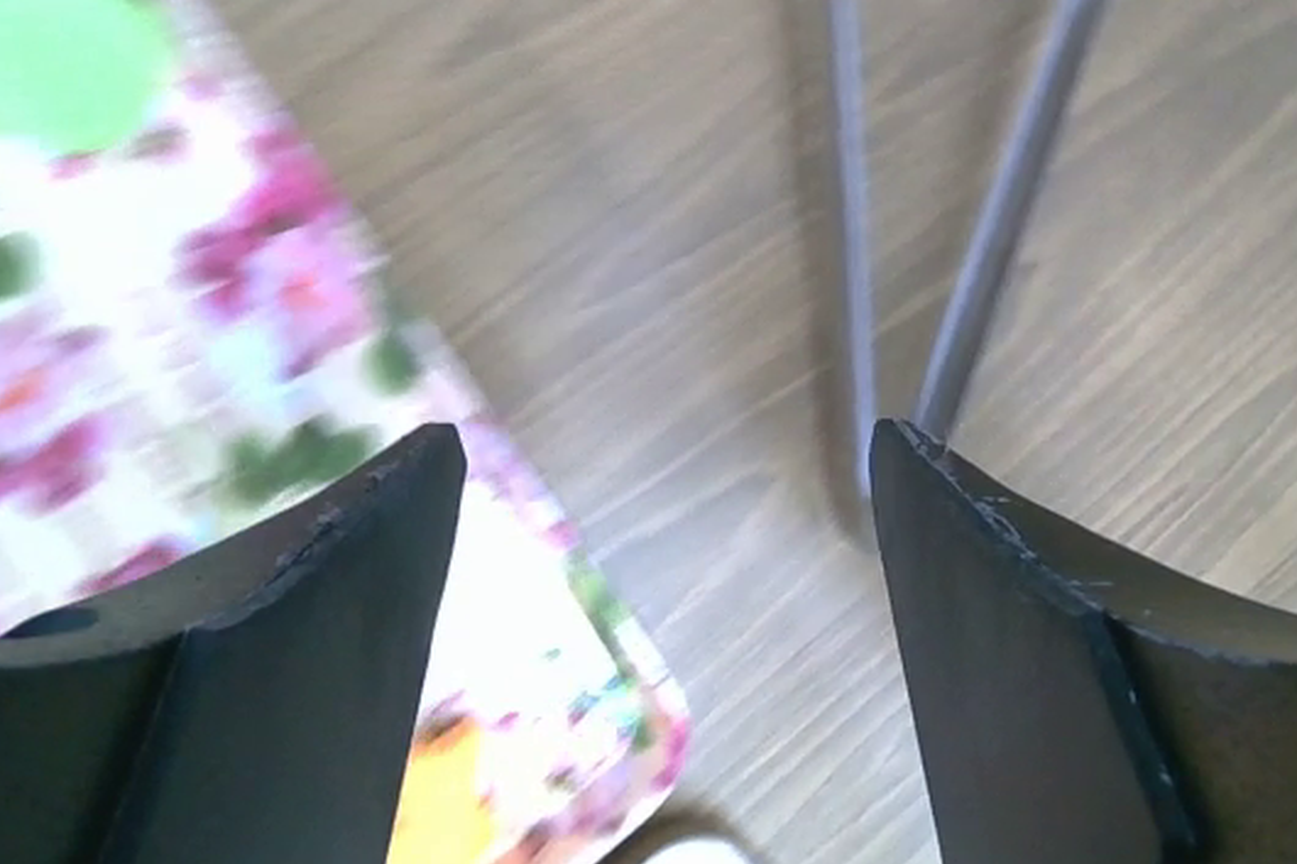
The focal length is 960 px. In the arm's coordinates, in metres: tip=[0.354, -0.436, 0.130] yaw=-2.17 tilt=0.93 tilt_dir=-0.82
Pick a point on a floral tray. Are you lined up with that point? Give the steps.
Floral tray: pixel (145, 338)
Spot straight below the gripper: (547, 406)
Gap right in the image ≈ -0.099 m
Gap up in the image ≈ 0.019 m
Image right, in the arm's axes = (cos(yaw), sin(yaw)) = (cos(-2.17), sin(-2.17)) = (-0.564, -0.826)
Image up, in the arm's axes = (-sin(yaw), cos(yaw)) = (0.826, -0.564)
Move = gap right × image right + gap up × image up = -0.099 × (-0.564, -0.826) + 0.019 × (0.826, -0.564) = (0.072, 0.071) m
New position = tip + move = (0.354, -0.436) + (0.072, 0.071) = (0.426, -0.365) m
Length of the move = √(0.072² + 0.071²) = 0.101 m
Lined up (within 0.02 m)? 0.101 ≥ 0.02, so no
